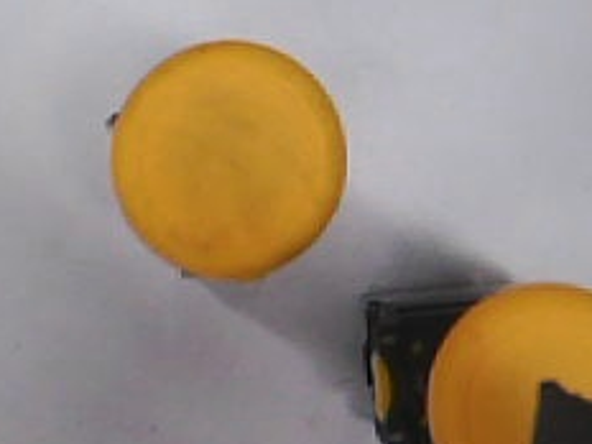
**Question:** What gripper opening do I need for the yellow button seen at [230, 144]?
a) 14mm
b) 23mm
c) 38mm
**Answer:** c

